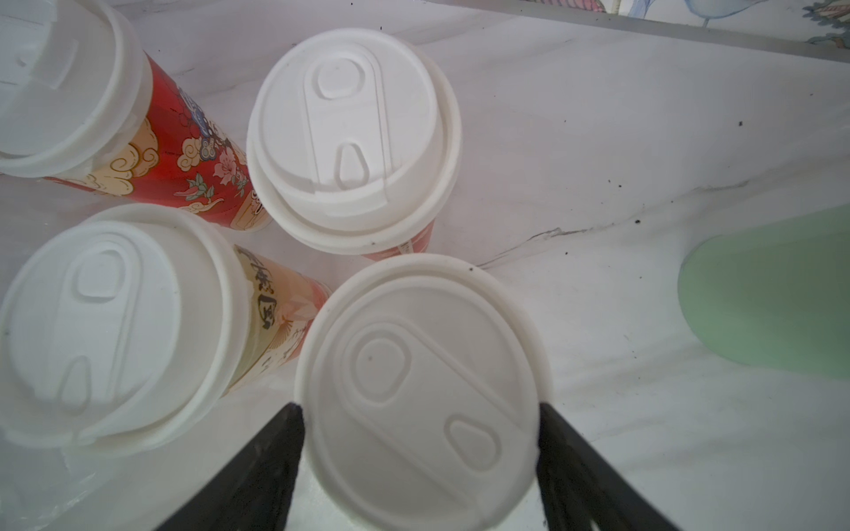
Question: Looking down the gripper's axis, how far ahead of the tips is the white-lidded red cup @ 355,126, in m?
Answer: Around 0.053 metres to go.

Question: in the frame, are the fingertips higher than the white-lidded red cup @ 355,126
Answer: No.

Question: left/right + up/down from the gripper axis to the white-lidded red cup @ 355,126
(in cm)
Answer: Shift 2.3 centimetres left and 7.9 centimetres up.

